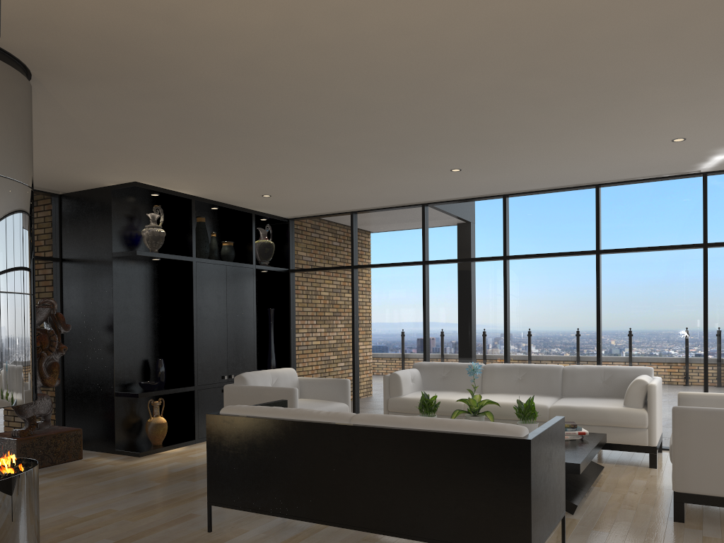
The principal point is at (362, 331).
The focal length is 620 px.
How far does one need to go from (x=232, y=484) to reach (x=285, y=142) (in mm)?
2663

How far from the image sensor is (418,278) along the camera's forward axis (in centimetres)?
758

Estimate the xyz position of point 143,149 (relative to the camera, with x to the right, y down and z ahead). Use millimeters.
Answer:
(-1768, -1474, 5060)

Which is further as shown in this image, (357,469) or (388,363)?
(388,363)

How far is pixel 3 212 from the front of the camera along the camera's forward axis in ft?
10.5

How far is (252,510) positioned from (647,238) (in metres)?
4.85

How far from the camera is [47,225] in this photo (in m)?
6.65

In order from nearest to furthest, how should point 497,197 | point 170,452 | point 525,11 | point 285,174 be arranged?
point 525,11
point 285,174
point 170,452
point 497,197

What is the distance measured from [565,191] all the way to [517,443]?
14.8 feet

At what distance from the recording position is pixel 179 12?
285 centimetres

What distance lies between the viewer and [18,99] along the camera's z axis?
10.9ft

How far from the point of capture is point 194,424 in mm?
6881

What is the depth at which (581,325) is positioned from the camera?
6.67 metres

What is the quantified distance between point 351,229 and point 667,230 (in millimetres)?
3625

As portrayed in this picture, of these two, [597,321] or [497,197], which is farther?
[497,197]

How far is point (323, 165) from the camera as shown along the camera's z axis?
222 inches

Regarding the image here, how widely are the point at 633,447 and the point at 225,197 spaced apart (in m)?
4.91

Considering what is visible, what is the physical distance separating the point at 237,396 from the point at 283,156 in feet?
7.19

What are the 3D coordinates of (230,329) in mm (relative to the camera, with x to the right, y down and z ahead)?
(-1554, -26, 7393)

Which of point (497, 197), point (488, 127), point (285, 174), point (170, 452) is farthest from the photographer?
point (497, 197)

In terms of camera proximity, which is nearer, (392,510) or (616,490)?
(392,510)

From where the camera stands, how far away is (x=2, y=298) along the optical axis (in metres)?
3.19

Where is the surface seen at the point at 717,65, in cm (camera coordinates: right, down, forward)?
(200, -150, 351)
